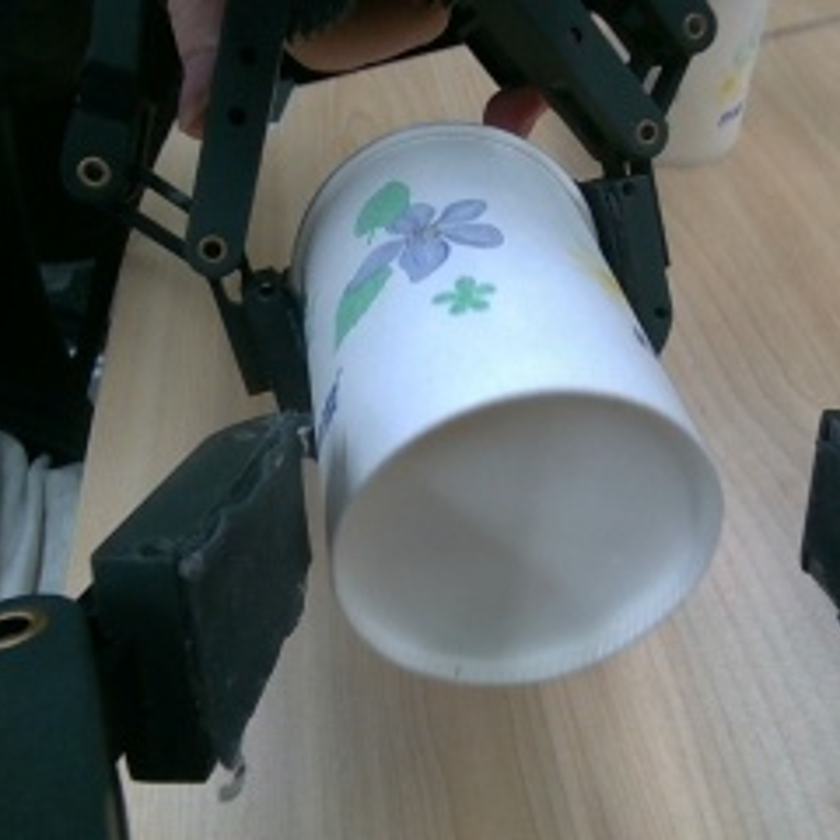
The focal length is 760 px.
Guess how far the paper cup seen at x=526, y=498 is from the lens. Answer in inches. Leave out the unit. 4.1
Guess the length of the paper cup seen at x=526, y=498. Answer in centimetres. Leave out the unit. 10.0
